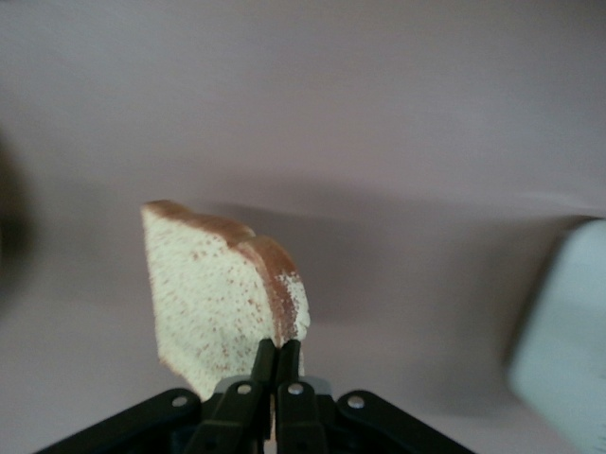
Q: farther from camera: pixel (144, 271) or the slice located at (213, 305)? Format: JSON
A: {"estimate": "pixel (144, 271)"}
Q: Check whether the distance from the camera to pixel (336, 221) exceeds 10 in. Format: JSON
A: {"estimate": true}
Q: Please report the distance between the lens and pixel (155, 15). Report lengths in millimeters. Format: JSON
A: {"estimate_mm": 301}
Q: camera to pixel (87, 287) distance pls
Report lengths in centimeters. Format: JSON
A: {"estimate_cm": 35.5}
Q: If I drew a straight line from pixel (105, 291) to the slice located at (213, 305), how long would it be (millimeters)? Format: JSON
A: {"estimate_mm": 251}
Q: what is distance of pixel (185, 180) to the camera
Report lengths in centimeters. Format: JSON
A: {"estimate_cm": 34.2}
